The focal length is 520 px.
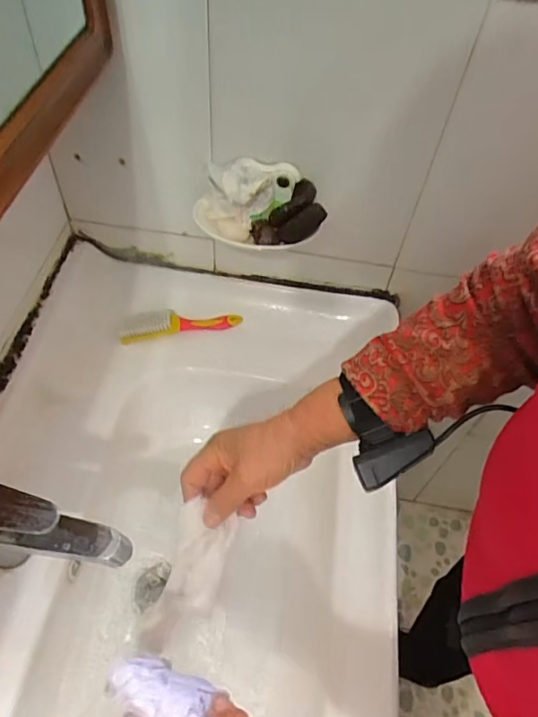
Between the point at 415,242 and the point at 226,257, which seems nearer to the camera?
the point at 415,242

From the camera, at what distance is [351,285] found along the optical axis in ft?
2.429

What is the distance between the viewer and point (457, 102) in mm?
513

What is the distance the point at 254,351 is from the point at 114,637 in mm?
394

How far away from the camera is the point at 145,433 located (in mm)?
709

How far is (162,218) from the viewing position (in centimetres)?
68.6

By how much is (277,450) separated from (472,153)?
375mm

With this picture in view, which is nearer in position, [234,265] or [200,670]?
[200,670]

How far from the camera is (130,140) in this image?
58.9 centimetres

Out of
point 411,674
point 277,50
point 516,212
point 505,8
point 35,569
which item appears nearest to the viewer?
point 277,50

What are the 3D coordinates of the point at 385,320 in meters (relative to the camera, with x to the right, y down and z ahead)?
(0.164, -0.054, 0.729)

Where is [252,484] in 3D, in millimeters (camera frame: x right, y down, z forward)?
(-14, 105, 430)

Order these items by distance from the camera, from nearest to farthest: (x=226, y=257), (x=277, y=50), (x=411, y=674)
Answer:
(x=277, y=50)
(x=226, y=257)
(x=411, y=674)

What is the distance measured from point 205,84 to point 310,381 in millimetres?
387

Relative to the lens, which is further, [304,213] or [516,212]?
[516,212]

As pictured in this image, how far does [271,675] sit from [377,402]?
0.374 metres

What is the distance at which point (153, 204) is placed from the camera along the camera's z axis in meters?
0.670

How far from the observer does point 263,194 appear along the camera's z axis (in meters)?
0.603

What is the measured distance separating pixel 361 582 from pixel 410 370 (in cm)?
25.1

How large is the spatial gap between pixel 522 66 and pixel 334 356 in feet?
1.279

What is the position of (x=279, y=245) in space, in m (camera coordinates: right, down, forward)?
(0.012, -0.127, 0.580)

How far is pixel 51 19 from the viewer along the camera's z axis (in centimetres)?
46.5

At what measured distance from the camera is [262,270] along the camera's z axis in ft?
2.422
